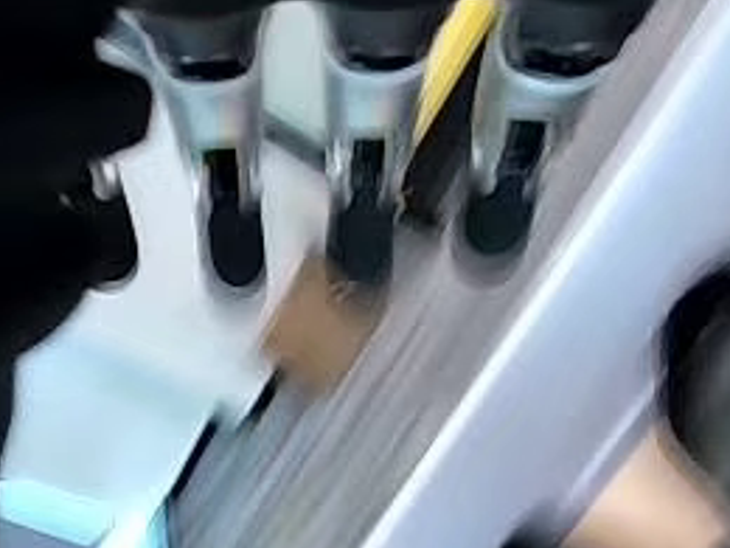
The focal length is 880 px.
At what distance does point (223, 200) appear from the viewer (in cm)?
17.2

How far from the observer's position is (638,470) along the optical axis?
39.4 centimetres

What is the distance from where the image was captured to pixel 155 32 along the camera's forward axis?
0.442 ft

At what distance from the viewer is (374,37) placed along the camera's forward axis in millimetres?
144

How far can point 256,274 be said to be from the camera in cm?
18.8

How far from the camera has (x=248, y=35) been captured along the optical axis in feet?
0.454

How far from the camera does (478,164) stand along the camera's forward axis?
168 millimetres
